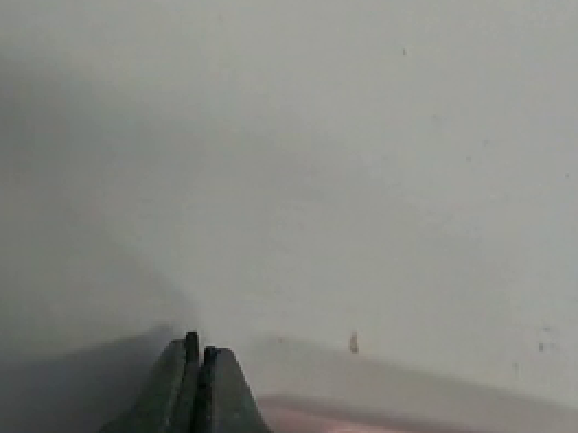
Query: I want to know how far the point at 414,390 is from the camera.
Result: 8.1 inches
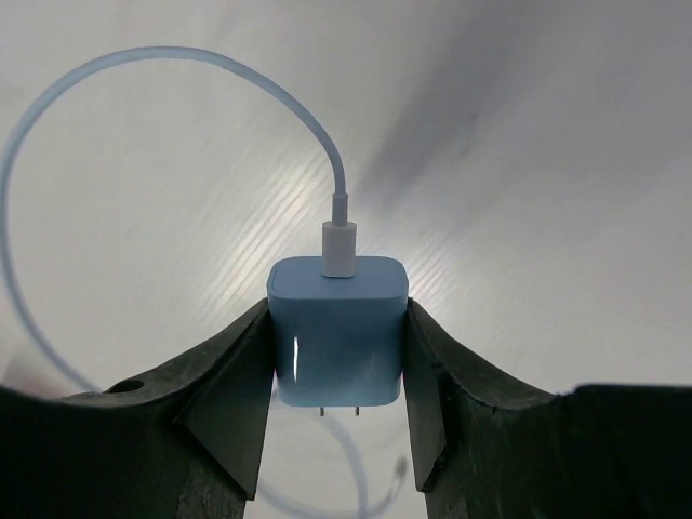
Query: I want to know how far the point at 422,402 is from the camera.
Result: 3.9 inches
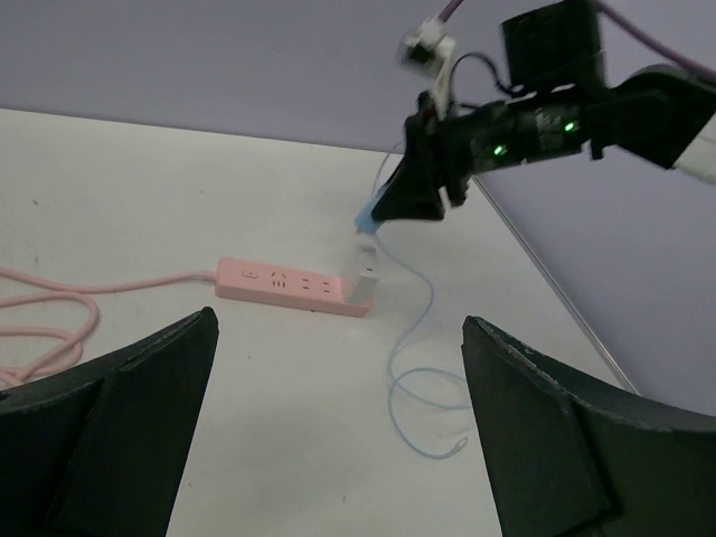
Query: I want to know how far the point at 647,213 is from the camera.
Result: 29.9 inches
